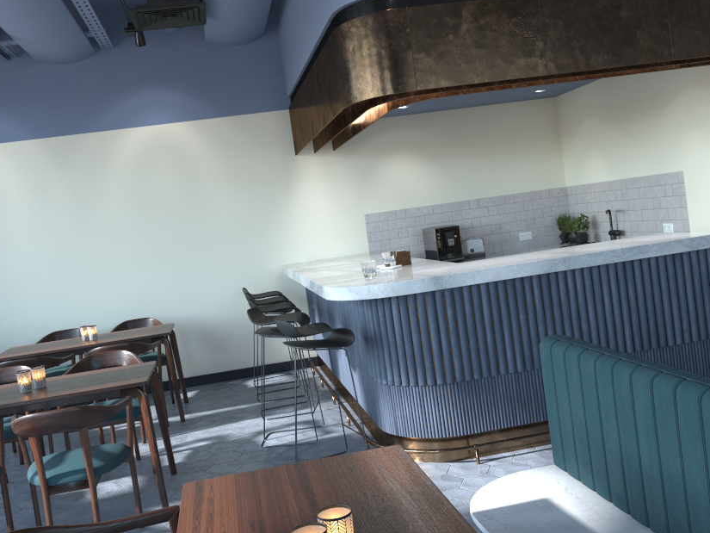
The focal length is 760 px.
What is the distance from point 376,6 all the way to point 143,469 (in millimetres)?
3380

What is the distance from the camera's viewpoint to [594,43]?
4.77 metres

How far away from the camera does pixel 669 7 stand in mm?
4854

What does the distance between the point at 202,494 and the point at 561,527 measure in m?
1.13

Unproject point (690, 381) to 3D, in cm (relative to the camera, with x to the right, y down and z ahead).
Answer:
(89, 31, 208)

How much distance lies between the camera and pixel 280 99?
7.81 meters

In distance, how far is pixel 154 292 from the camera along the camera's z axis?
766 centimetres

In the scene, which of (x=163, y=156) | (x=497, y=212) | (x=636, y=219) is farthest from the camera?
(x=497, y=212)

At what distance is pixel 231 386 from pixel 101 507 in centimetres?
306

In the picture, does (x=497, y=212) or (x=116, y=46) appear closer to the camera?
(x=116, y=46)

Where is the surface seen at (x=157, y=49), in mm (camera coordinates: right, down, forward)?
(-1990, -2181, 7561)

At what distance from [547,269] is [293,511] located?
9.41 feet

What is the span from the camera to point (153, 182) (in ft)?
25.0

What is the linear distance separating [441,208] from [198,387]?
124 inches

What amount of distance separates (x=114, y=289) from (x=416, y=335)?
4172mm

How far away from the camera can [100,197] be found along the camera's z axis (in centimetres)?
753

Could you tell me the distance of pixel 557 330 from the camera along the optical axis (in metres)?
4.57

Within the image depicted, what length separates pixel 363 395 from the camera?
5308 millimetres

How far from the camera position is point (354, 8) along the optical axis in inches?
184

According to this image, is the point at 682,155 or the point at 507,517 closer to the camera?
the point at 507,517

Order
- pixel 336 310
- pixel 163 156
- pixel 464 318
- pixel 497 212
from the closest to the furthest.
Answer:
pixel 464 318
pixel 336 310
pixel 163 156
pixel 497 212

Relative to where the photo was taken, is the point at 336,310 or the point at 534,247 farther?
the point at 534,247

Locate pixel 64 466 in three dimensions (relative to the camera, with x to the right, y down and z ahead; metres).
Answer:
(-1.44, 0.99, 3.75)
